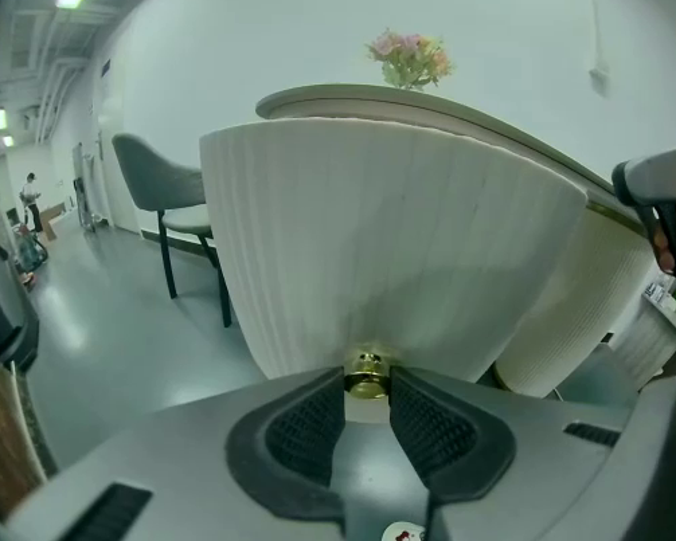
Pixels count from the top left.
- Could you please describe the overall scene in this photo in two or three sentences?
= The view looks past a gripper towards a large pale, ribbed piece of furniture in an indoor space with white walls and a smooth grey-green floor. A chair with dark legs stands to the left, and a bunch of pink and yellow flowers is visible at the top. Farther back on the left, a person is standing in the background.
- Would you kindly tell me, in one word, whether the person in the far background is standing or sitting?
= Standing
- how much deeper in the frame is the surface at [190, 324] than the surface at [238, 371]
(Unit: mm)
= 165
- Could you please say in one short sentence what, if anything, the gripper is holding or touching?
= The gripper's black fingertips are around a small, shiny gold-coloured knob.
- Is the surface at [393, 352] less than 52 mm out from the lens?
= No.
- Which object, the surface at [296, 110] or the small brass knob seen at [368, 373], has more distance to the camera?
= surface at [296, 110]
